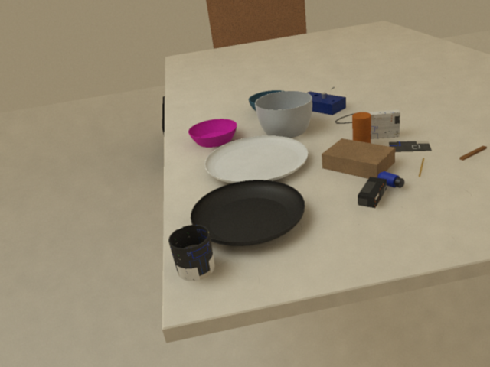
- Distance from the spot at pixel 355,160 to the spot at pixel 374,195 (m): 0.122
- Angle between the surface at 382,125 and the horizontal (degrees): 90
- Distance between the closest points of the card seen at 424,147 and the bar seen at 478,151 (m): 0.065
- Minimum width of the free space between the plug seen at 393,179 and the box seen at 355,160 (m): 0.007
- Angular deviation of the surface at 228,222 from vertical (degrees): 90
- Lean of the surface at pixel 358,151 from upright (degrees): 90
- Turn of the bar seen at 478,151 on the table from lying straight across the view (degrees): 32
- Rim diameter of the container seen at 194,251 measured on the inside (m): 0.061
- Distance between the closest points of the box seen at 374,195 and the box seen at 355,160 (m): 0.027
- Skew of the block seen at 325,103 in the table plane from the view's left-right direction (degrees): 46
